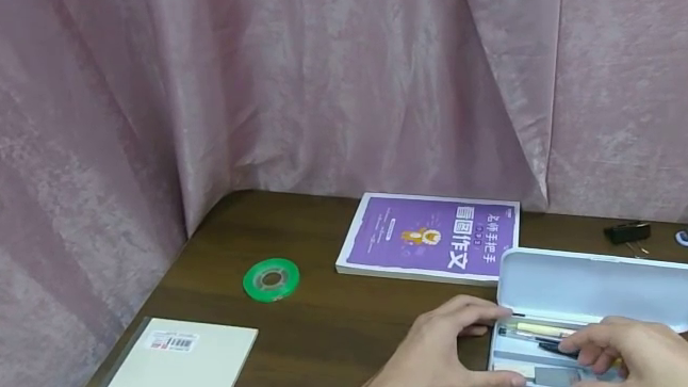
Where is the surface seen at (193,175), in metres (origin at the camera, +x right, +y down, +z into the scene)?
(-0.190, -0.025, 0.693)

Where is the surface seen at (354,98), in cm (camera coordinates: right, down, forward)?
(1.5, -12.8, 63.7)

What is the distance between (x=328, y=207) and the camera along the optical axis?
79.7 centimetres

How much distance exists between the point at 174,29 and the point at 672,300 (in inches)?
23.20

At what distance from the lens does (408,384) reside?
463 millimetres

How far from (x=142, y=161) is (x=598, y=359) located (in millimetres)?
584

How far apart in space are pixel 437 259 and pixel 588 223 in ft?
0.720

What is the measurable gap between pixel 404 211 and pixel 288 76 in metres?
0.249

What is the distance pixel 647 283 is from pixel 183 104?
0.546 m

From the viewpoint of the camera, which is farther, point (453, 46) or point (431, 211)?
point (431, 211)

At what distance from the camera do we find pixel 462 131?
62.6 cm

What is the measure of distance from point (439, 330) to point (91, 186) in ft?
1.362

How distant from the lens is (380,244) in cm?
67.2

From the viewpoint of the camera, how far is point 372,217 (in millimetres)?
718

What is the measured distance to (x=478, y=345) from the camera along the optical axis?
551 millimetres

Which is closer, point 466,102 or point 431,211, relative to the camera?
point 466,102

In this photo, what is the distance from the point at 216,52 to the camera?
582 mm

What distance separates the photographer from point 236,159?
0.723 metres

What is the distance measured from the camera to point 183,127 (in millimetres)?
638

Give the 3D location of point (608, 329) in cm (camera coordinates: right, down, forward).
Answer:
(23.6, 13.4, 42.7)
